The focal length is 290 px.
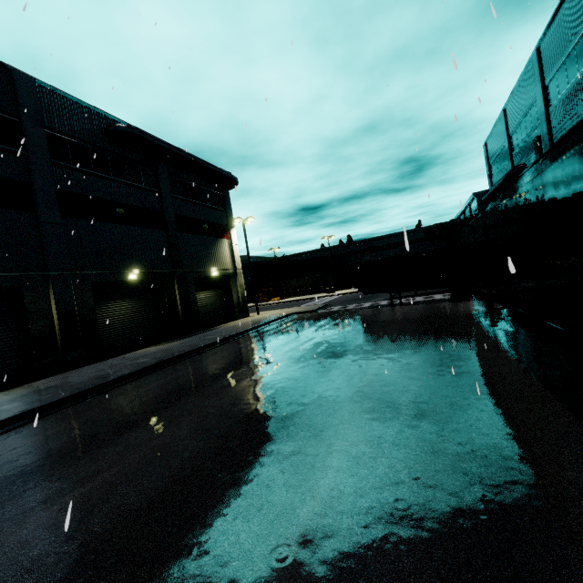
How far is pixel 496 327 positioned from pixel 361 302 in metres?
17.5

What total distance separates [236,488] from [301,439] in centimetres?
141

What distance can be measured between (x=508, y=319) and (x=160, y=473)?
12.9 metres

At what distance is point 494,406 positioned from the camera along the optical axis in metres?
5.19

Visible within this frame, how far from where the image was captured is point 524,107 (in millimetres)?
22047

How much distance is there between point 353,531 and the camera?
3.11 meters

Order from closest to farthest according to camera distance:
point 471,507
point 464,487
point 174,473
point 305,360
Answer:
point 471,507, point 464,487, point 174,473, point 305,360

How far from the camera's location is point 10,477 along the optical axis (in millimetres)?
5422

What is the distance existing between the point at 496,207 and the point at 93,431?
11276mm

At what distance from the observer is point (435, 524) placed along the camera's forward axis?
3.04 meters

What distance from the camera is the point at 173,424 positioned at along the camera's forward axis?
6.62 meters

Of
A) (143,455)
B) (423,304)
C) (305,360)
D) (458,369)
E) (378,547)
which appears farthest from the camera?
(423,304)

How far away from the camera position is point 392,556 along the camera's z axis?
2779 millimetres

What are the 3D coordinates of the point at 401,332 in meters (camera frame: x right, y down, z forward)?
(4.70, 1.73, 12.47)

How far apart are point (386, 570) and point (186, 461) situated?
359 cm

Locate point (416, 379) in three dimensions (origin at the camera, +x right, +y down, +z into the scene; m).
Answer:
(3.01, 2.11, 7.00)

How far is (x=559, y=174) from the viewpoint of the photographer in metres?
4.05

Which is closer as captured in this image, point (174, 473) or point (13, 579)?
point (13, 579)

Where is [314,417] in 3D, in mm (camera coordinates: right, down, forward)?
(468, 2541, 5871)

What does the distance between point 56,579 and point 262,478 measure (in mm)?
2392

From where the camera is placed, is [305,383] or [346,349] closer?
[305,383]

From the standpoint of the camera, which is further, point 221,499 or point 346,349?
point 346,349

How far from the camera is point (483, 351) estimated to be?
8273 millimetres
